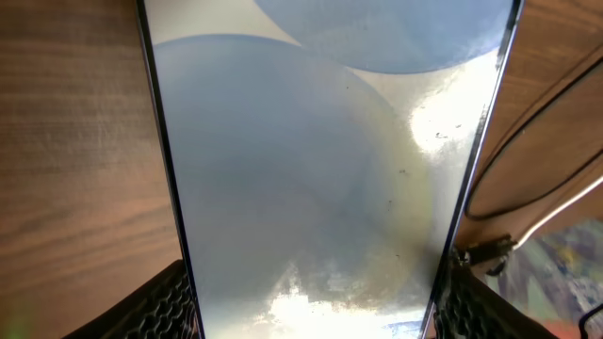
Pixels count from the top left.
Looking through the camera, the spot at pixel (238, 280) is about 9.0 cm away.
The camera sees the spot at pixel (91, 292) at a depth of 20.0 cm.
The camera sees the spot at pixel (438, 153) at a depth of 7.4 cm.
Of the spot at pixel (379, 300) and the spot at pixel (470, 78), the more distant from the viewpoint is the spot at pixel (379, 300).
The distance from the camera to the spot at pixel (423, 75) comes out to 6.6 cm.
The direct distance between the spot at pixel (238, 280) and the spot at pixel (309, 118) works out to 5.2 cm.
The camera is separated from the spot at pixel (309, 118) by 7.1 cm.
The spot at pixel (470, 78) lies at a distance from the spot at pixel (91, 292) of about 24.2 cm.
